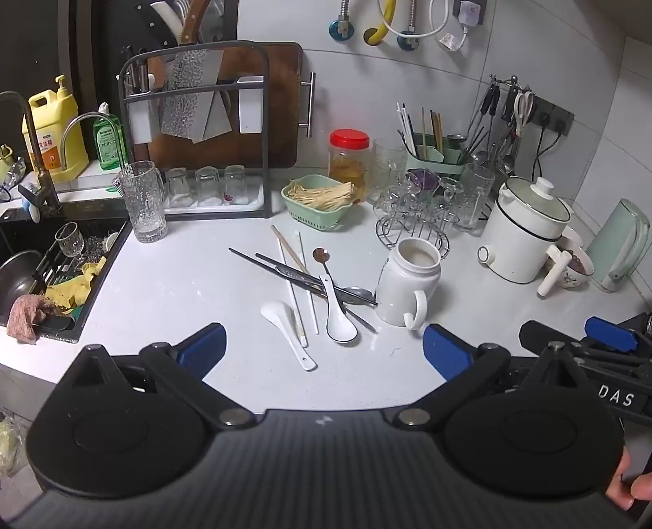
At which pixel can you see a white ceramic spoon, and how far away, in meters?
(337, 313), 0.470 meters

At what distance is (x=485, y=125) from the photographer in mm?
679

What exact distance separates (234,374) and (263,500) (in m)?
0.385

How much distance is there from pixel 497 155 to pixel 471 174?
0.572ft

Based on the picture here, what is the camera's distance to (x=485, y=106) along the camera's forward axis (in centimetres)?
62.1

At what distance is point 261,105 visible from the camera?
50.5cm

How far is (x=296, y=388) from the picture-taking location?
1.244 feet

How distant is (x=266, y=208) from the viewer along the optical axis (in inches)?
25.37

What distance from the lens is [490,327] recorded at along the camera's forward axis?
48.3cm

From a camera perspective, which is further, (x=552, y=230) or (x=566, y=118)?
(x=566, y=118)

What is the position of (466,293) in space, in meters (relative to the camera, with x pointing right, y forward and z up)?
(0.271, 0.543, -0.073)

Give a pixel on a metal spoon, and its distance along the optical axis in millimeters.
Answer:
(322, 257), 574 millimeters

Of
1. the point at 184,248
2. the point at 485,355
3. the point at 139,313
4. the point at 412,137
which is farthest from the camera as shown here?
the point at 412,137

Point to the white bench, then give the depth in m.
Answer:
[171, 285], 0.490 m

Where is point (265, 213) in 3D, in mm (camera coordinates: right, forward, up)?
(-132, 653, 93)

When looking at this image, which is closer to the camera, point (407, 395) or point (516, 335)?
point (407, 395)

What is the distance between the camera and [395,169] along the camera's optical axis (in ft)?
2.145

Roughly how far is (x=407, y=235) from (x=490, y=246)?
19.0 centimetres

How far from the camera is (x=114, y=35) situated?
0.537m

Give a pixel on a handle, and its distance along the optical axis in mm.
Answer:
(420, 309), 398 mm

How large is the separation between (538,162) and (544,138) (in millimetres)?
88
